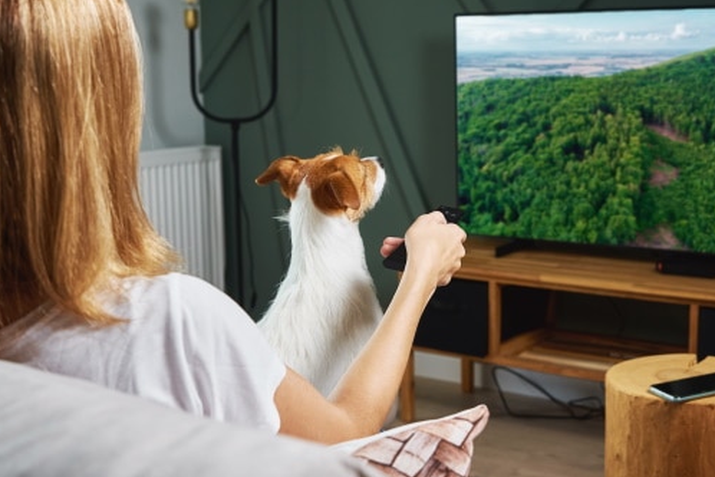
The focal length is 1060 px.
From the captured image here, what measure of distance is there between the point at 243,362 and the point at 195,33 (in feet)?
11.9

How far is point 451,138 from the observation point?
3.85m

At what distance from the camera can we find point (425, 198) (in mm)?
3956

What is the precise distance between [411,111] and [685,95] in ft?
3.75

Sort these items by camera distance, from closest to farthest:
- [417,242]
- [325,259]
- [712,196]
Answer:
[417,242]
[325,259]
[712,196]

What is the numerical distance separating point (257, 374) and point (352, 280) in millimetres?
1118

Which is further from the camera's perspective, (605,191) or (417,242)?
(605,191)

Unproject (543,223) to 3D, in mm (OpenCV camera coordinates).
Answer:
(606, -49, 3430)

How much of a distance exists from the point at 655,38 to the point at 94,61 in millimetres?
2449

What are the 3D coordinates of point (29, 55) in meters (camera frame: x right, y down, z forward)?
(-0.29, -0.16, 0.95)

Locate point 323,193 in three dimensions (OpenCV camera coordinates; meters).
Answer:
(-0.07, -0.09, 2.14)

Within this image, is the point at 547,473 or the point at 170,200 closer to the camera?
the point at 547,473

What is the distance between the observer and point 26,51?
946mm

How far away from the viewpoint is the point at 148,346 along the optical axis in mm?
1018

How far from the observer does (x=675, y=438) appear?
2.17m

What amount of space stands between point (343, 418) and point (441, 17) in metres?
2.77

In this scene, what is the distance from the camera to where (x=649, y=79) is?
10.3 feet

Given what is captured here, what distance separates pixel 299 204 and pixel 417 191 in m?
1.81

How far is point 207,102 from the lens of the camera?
4545mm

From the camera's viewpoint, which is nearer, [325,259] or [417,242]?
[417,242]

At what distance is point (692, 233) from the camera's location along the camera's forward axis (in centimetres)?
314

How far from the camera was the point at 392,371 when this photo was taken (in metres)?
1.36

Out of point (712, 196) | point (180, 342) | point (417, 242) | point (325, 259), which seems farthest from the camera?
point (712, 196)
